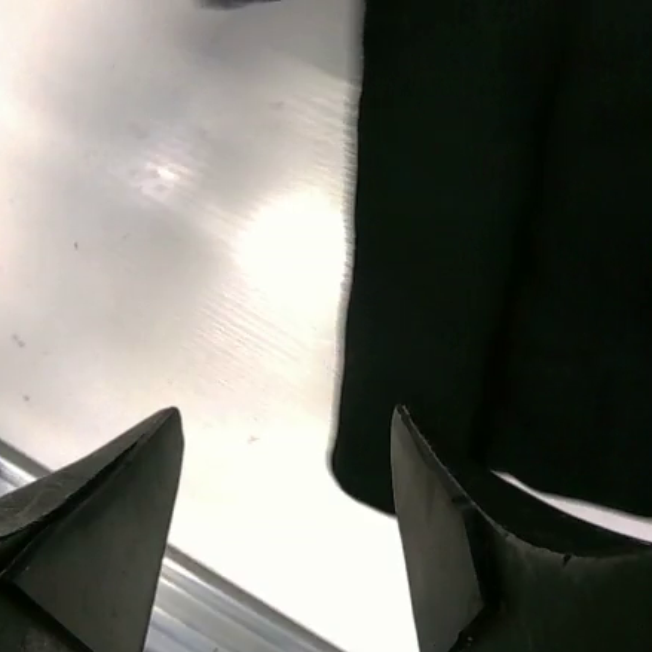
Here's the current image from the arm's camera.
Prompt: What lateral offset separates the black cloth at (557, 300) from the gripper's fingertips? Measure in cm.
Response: right 11.4 cm

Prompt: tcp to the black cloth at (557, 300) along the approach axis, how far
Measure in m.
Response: 0.099 m

